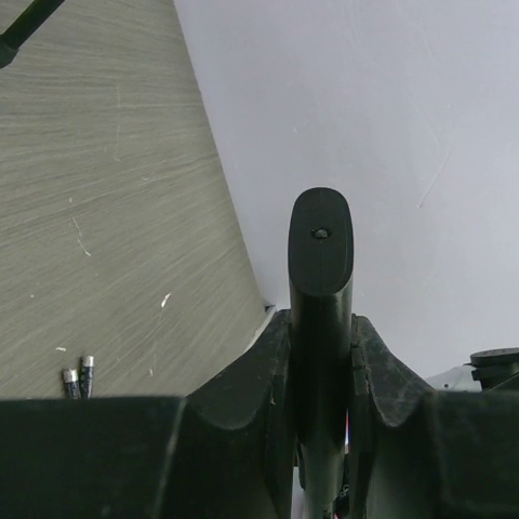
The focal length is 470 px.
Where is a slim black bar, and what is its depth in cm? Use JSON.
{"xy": [319, 224], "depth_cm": 10.3}
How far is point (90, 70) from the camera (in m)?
0.491
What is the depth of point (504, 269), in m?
0.804
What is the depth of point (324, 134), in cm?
76.9
